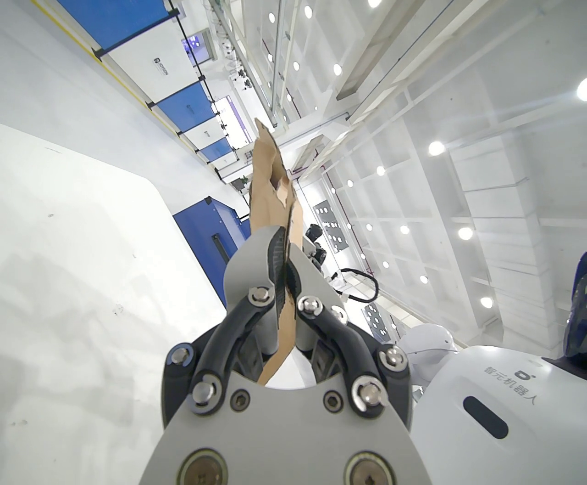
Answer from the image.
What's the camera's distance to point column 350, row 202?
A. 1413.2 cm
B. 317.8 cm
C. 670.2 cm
C
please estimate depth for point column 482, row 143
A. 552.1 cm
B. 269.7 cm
B
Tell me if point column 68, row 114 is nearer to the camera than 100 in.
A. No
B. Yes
B
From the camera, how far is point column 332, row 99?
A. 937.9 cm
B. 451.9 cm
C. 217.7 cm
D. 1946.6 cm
B
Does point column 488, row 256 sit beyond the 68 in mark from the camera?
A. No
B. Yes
B
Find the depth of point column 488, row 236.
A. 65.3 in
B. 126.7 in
B
